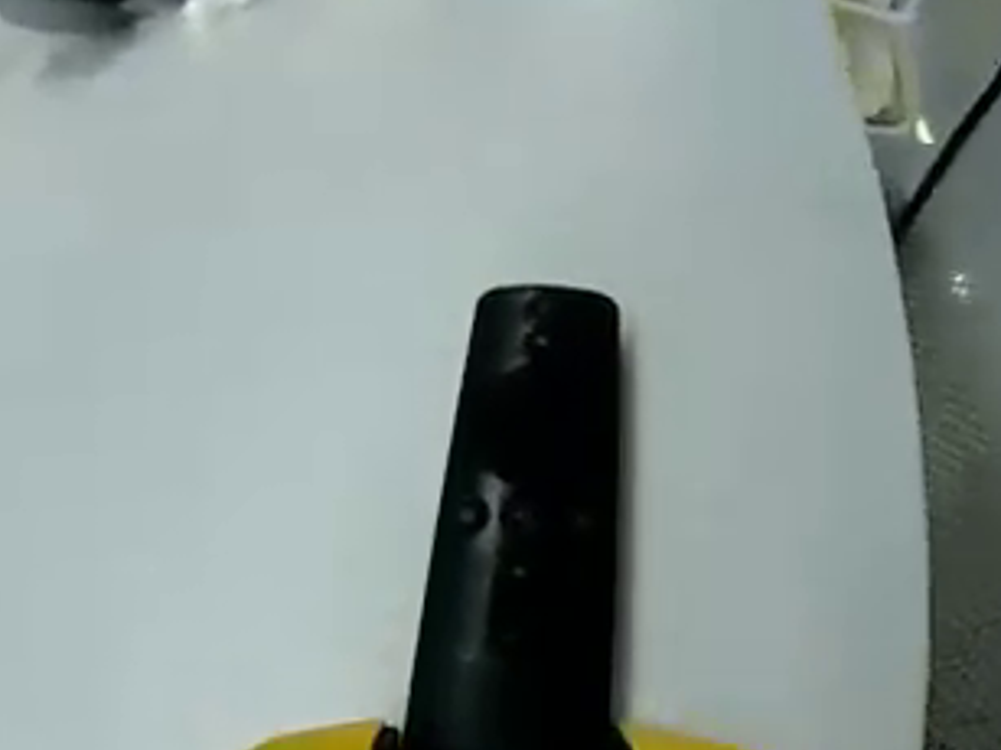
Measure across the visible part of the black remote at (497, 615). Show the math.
Actual size ≈ 3.3 cm
Edges: (425, 608), (613, 628)
Apparent size = √((613 - 425)² + (628 - 608)²) = 189 px
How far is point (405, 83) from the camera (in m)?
0.282
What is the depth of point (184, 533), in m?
0.156
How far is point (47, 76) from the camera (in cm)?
34.6
